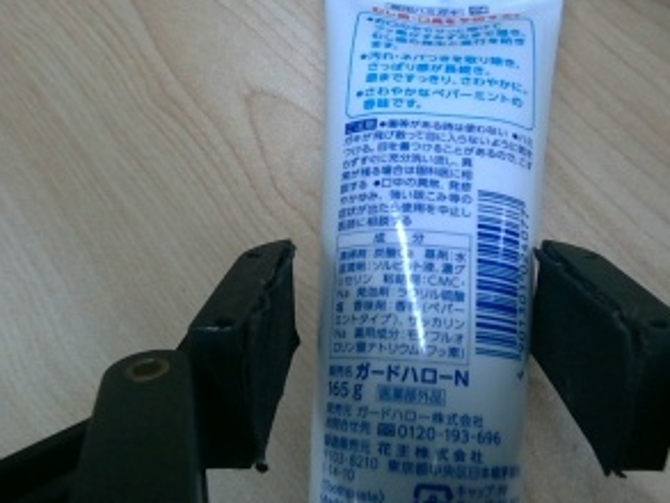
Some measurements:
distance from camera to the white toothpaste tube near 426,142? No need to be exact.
Maybe 100 mm.
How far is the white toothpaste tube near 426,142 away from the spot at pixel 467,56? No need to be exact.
I get 25 mm.
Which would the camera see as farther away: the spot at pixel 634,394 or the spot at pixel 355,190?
Looks like the spot at pixel 355,190.
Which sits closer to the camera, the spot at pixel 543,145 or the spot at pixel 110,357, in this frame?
The spot at pixel 543,145 is the nearer one.
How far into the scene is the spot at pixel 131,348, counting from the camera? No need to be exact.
About 128 mm.
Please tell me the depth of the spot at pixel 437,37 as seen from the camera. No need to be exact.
Roughly 111 mm from the viewpoint.
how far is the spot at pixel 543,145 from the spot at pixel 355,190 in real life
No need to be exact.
My estimate is 44 mm.
